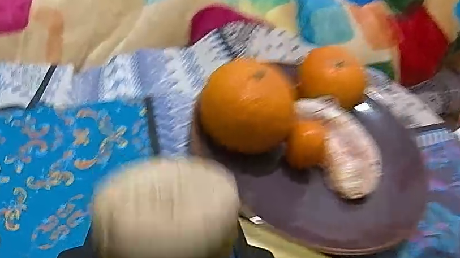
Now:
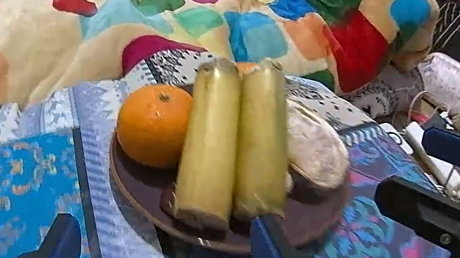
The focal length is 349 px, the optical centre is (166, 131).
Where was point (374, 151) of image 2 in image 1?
[444, 155]
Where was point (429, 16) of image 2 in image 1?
out of view
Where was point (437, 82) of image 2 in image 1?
out of view
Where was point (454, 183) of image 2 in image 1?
out of view
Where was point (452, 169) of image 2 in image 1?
out of view
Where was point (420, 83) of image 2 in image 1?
out of view
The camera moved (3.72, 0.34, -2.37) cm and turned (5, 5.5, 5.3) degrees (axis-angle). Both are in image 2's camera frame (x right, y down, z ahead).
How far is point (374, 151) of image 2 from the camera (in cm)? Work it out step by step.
In image 1: (444, 155)
Lens distortion: too large to triangulate
Depth by eye ≈ 30.7 cm
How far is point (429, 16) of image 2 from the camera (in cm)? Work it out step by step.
In image 1: out of view, so can't triangulate
Depth by eye ≈ 53.4 cm
